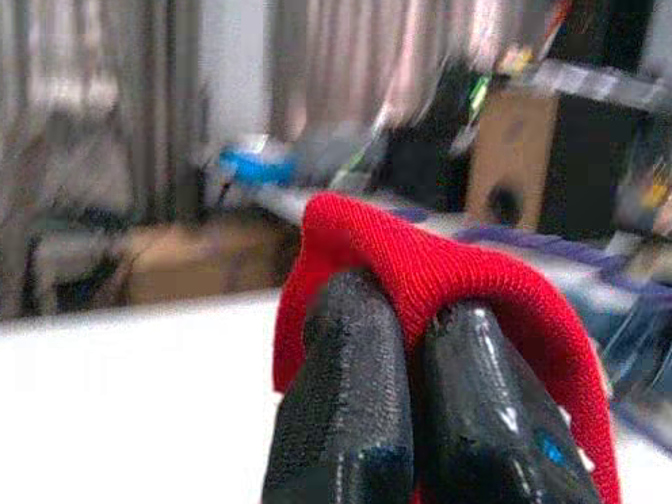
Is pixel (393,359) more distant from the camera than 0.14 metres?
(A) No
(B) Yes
(A)
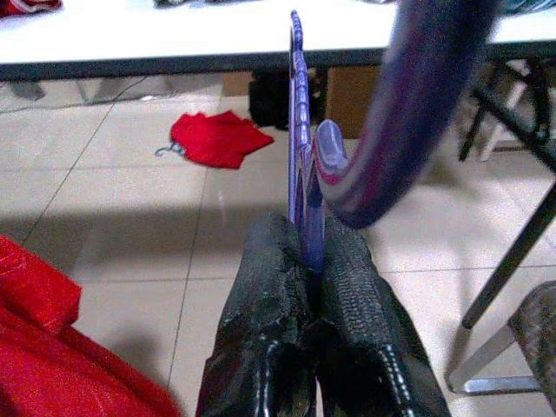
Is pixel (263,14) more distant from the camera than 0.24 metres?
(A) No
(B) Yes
(B)
